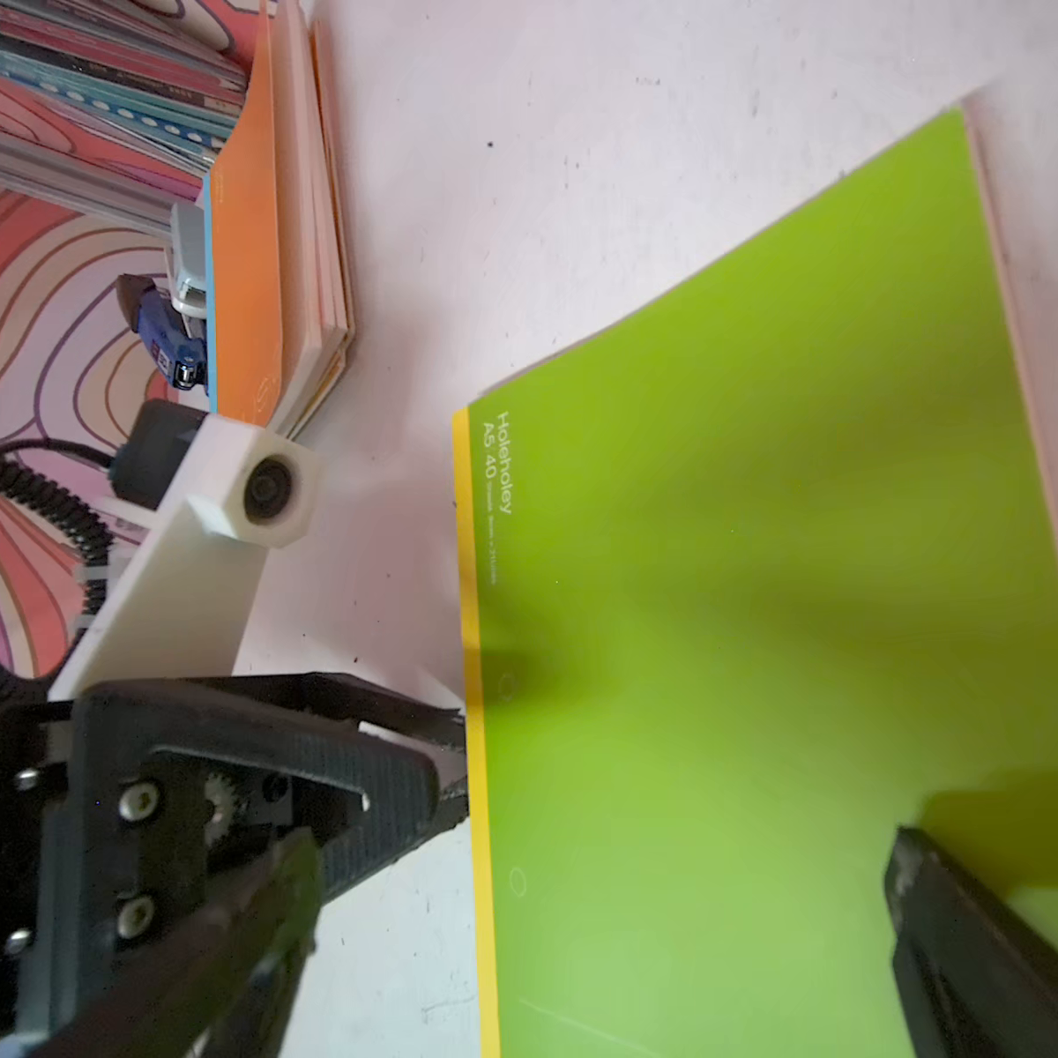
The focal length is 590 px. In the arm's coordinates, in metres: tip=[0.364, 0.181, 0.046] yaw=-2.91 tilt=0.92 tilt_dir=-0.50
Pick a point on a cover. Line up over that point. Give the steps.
Cover: pixel (755, 642)
Where the gripper would land: (745, 807)
Gap right in the image ≈ 0.003 m
Gap up in the image ≈ 0.031 m
Image right, in the arm's axes = (cos(yaw), sin(yaw)) = (cos(-2.91), sin(-2.91)) = (-0.973, -0.230)
Image up, in the arm's axes = (-sin(yaw), cos(yaw)) = (0.230, -0.973)
Move = gap right × image right + gap up × image up = 0.003 × (-0.973, -0.230) + 0.031 × (0.230, -0.973) = (0.004, -0.031) m
Goal = tip + move = (0.364, 0.181) + (0.004, -0.031) = (0.368, 0.150) m
Distance to move = √(0.004² + (-0.031)²) = 0.031 m
Already lined up (within 0.02 m)? 0.031 ≥ 0.02, so no
